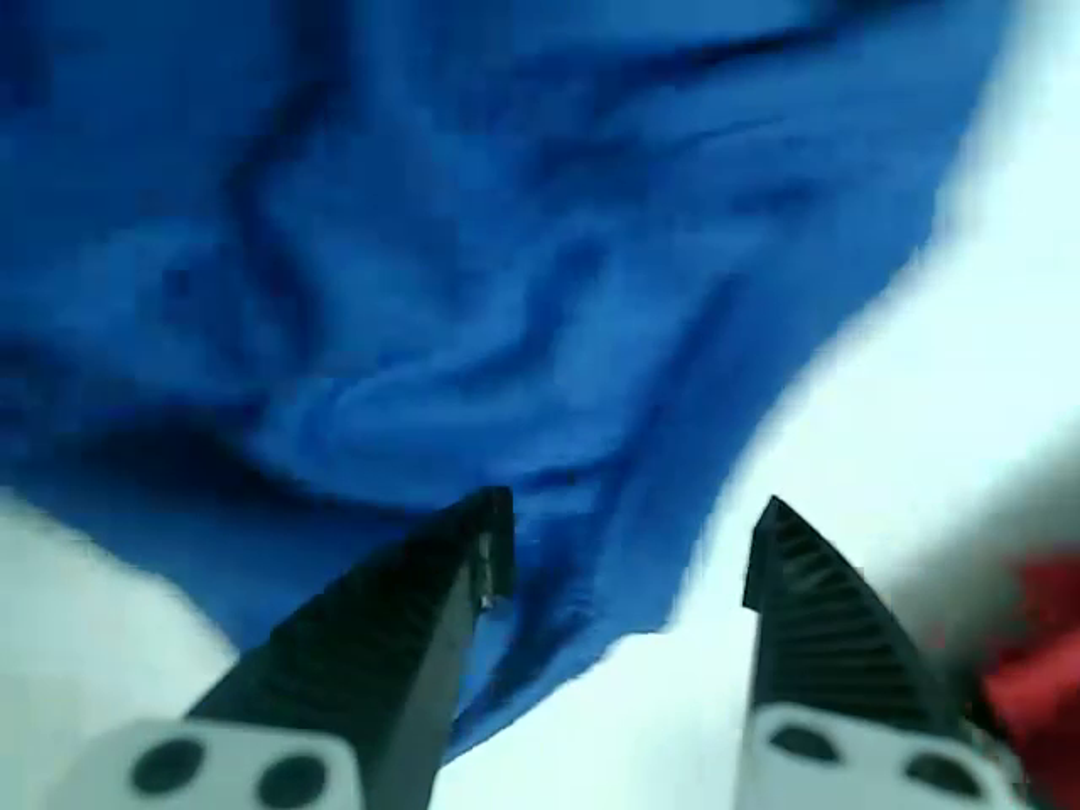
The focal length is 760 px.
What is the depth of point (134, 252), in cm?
15.7
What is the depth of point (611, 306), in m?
0.170
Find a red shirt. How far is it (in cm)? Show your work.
Location: (1030, 677)
Edges: (1030, 559), (1030, 775)
Span in the image = 775 - 559 = 216 px
True span: about 4.8 cm
Depth = focal length * true span / span in the image = 760 * 4.8 / 216 = 16.9 cm
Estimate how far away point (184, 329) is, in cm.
16.4
